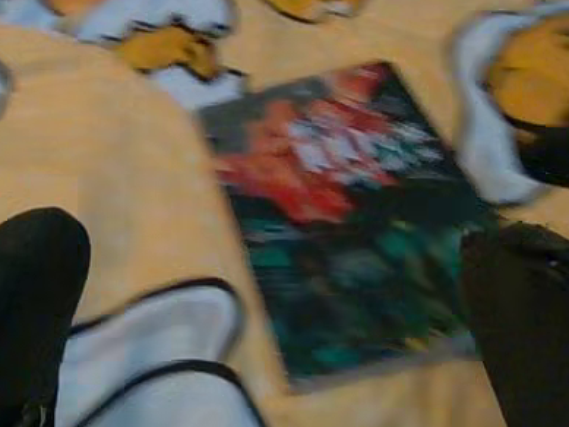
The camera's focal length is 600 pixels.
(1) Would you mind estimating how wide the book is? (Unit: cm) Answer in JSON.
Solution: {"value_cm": 13.3}
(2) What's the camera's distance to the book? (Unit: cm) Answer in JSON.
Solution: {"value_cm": 33.8}
